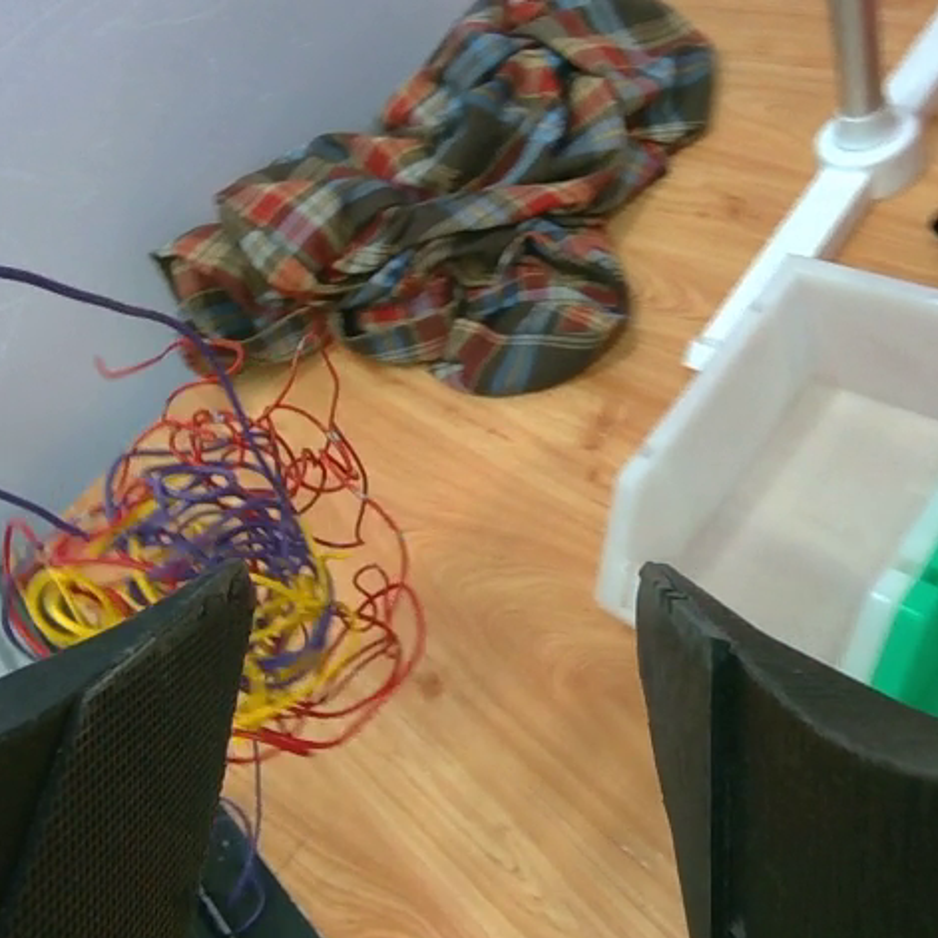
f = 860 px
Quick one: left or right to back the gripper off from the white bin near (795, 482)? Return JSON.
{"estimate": "left"}
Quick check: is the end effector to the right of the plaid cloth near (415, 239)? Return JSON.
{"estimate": true}
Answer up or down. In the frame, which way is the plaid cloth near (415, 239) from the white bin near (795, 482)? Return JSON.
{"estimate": "up"}
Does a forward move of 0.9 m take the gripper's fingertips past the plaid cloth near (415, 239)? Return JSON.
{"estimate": true}
